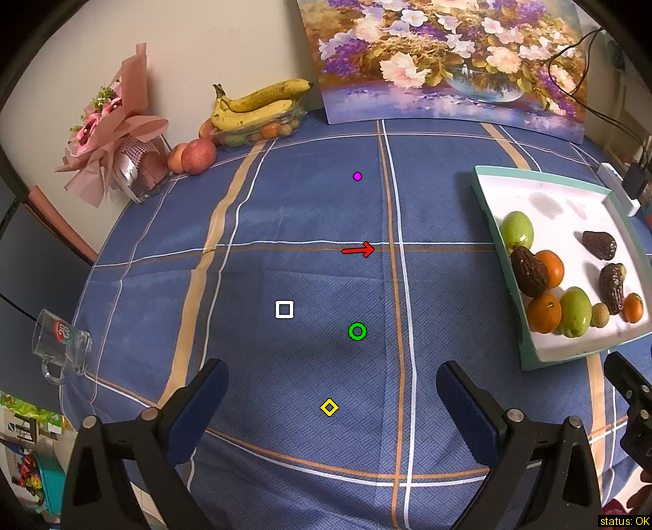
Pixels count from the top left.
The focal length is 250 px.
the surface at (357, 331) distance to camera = 22.1 cm
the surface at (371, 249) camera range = 25.6 cm
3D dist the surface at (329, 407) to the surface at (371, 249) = 15.9 cm
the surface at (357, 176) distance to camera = 30.9 cm
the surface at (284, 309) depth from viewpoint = 24.5 cm
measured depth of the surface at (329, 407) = 19.4 cm
